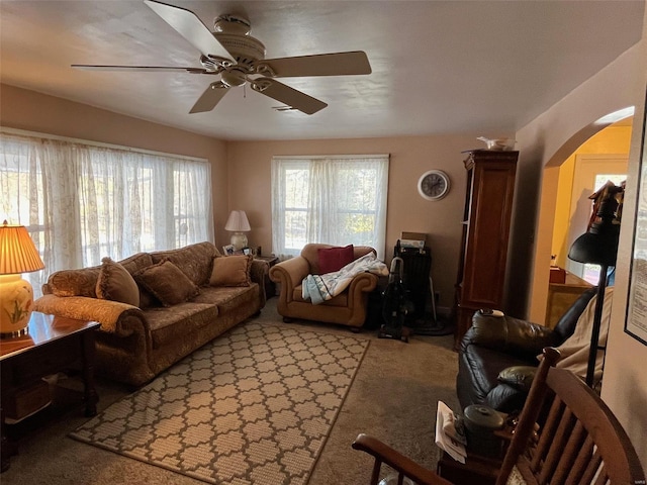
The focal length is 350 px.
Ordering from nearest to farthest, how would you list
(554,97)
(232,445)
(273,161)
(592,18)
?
(592,18) < (232,445) < (554,97) < (273,161)

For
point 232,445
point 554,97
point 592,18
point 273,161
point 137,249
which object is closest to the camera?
point 592,18

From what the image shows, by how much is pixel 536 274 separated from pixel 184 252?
3544mm

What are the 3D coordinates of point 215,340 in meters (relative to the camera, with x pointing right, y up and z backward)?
(-1.11, -1.00, -3.59)

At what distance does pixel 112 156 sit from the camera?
11.7ft

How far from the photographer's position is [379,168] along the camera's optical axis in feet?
15.5

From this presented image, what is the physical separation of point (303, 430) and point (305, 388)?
0.50m

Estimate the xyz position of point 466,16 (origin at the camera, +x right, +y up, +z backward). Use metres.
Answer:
(0.62, 0.98, -1.53)

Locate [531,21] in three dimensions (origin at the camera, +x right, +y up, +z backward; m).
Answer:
(0.92, 0.98, -1.55)

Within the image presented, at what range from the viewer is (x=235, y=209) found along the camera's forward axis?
18.4 ft

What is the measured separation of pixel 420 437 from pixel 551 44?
230 centimetres

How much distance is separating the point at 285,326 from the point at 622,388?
10.7ft

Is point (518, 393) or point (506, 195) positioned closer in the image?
point (518, 393)

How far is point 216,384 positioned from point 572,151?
10.9ft

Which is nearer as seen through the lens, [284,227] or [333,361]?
[333,361]

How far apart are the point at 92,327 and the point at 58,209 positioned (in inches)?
57.0

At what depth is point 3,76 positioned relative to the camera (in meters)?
2.54

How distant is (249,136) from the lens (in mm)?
4973

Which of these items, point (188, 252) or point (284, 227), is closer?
point (188, 252)

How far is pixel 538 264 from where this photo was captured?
3084 millimetres

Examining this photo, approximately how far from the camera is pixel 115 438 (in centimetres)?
210

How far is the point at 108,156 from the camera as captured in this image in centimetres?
352

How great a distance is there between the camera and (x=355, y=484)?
181 cm
